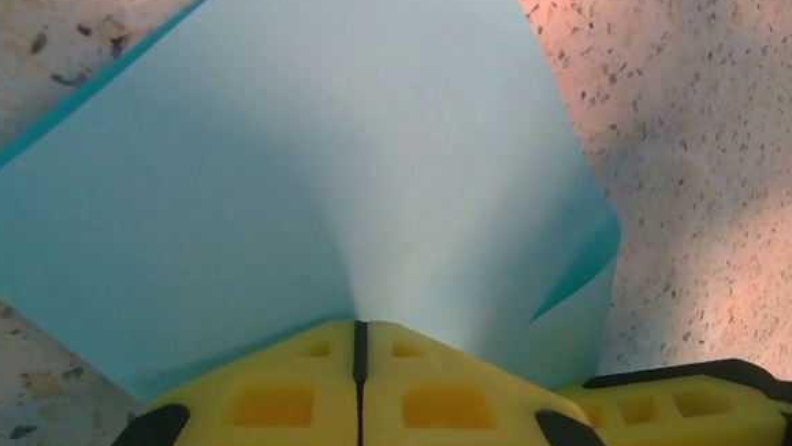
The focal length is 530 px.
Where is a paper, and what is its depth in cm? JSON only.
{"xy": [341, 140], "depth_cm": 8.7}
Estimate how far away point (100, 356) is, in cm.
7.1
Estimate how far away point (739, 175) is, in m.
0.173
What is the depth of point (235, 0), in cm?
7.4
